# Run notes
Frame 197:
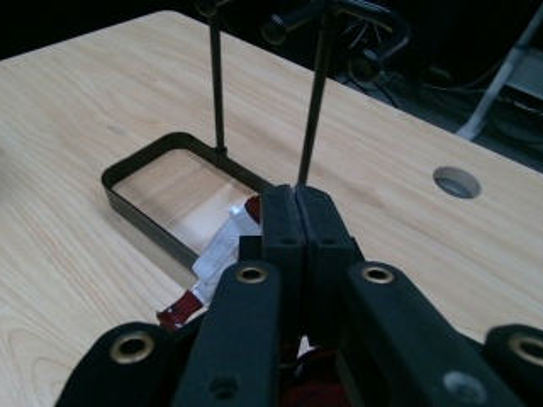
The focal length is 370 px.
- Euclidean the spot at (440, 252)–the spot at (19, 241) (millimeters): 355
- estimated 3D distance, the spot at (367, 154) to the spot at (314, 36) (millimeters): 1317
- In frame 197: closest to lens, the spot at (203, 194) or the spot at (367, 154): spot at (203, 194)
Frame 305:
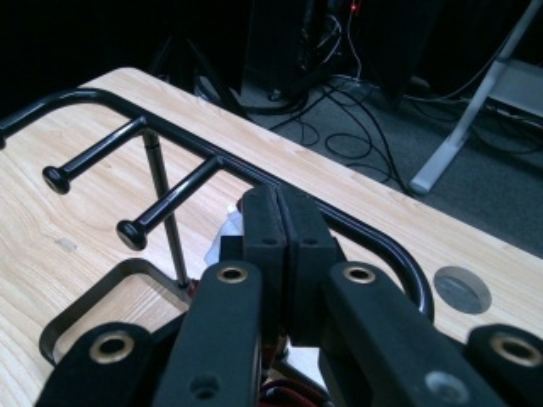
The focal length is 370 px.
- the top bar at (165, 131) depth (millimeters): 163
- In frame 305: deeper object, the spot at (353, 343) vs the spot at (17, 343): spot at (17, 343)
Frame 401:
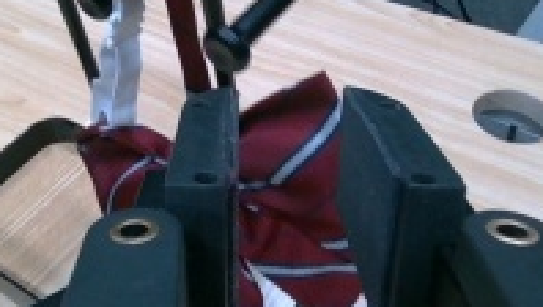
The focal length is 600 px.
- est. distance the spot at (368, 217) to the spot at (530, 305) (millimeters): 31
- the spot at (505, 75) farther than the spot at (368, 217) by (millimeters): 328
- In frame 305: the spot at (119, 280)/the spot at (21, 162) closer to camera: spot at (119, 280)
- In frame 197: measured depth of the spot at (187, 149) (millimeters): 371
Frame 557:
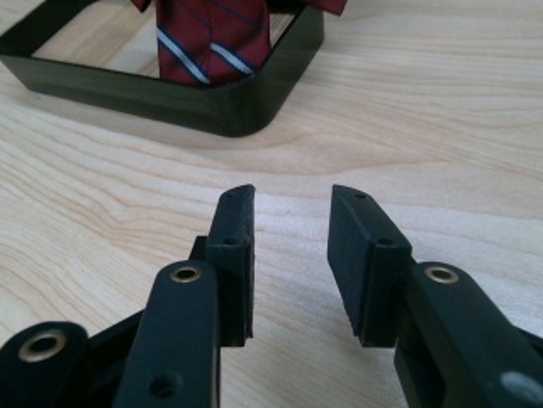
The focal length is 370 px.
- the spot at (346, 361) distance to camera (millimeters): 115
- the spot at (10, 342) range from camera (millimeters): 56
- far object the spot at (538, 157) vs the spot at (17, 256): spot at (17, 256)
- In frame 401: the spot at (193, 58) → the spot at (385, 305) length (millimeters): 136
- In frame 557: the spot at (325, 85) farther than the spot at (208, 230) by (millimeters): 34
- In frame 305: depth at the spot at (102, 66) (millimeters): 1100
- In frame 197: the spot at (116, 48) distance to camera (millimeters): 527
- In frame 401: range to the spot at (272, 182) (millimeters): 227
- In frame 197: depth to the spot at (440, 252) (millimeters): 326
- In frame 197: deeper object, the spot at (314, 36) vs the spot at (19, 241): spot at (314, 36)
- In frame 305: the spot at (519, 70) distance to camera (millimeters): 1325
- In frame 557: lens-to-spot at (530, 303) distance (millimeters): 113
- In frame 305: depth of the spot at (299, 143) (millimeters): 1541
